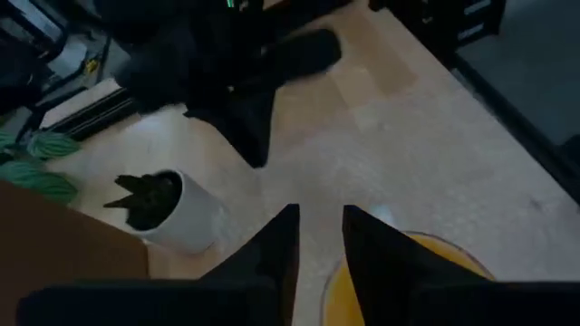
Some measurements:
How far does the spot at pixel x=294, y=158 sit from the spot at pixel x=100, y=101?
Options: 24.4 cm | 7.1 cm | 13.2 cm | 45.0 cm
45.0 cm
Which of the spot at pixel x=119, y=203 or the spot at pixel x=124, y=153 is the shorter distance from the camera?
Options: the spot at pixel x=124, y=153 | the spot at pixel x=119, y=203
the spot at pixel x=119, y=203
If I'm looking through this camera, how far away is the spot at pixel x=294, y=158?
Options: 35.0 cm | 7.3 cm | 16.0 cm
35.0 cm
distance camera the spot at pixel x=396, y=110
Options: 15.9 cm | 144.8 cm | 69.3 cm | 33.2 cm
33.2 cm
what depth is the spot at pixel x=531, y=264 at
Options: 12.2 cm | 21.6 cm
21.6 cm
